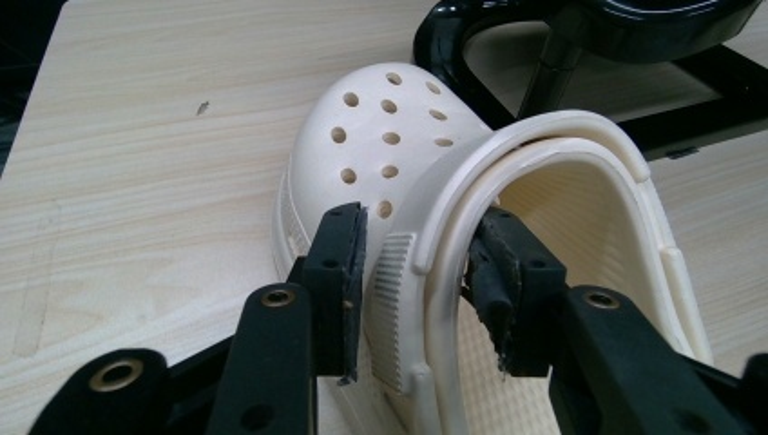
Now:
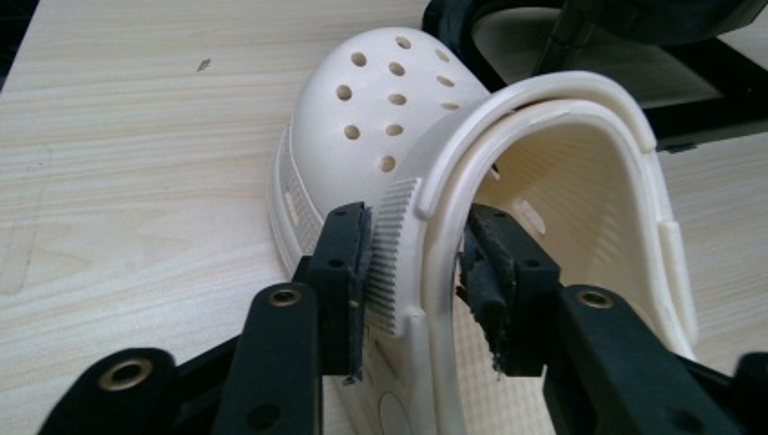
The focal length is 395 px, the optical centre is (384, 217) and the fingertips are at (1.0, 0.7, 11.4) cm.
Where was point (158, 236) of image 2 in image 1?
[167, 285]
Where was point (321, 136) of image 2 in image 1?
[319, 181]
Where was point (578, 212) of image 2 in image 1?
[580, 241]
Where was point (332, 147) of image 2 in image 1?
[330, 192]
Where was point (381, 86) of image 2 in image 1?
[374, 125]
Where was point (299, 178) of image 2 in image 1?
[300, 224]
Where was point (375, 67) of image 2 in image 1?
[368, 107]
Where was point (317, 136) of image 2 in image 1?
[315, 182]
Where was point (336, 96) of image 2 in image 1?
[330, 139]
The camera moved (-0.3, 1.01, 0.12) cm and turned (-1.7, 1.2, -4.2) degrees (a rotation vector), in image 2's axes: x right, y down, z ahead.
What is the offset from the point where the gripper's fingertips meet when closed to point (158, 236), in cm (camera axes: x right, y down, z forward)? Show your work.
Match in image 1: (167, 285)
Lens distortion: small
Corrected for the turn = (167, 285) rotated by (1.7, -1.2, 4.2) degrees = (153, 257)
Parallax in y = 257 - 236 = 21 px
Pixels from centre = 257 - 217 = 40 px
Depth = (focal length * move down - pixels from centre * move ahead) / parallax = (395 * 1.01 - 40 * 0.12) / 21 = (398.95 - 4.8) / 21 = 394.15 / 21 = 18.8 cm
Right of the camera = (x - centre x) * depth / focal length = (158 - 384) * 18.8 / 395 = -10.8 cm
Down from the camera = (y - centre y) * depth / focal length = (236 - 217) * 18.8 / 395 = 0.9 cm
From the fingertips = (right, down, depth) - fingertips = (-10.8, 0.9, 18.8) - (1.0, 0.7, 11.4) = (-11.8, 0.2, 7.4) cm
Between the fingers? no
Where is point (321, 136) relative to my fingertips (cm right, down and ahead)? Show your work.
Match in image 1: (319, 181)
Lens distortion: small
Corrected for the turn = (319, 181) rotated by (1.7, -1.2, 4.2) degrees = (314, 164)
Parallax in y = 164 - 136 = 28 px
Pixels from centre = 164 - 217 = -53 px
Depth = (focal length * move down - pixels from centre * move ahead) / parallax = (395 * 1.01 - (-53) * 0.12) / 28 = (398.95 - (-6.36)) / 28 = 405.31 / 28 = 14.5 cm
Right of the camera = (x - centre x) * depth / focal length = (321 - 384) * 14.5 / 395 = -2.3 cm
Down from the camera = (y - centre y) * depth / focal length = (136 - 217) * 14.5 / 395 = -3.0 cm
From the fingertips = (right, down, depth) - fingertips = (-2.3, -3.0, 14.5) - (1.0, 0.7, 11.4) = (-3.3, -3.7, 3.1) cm
Between the fingers? no
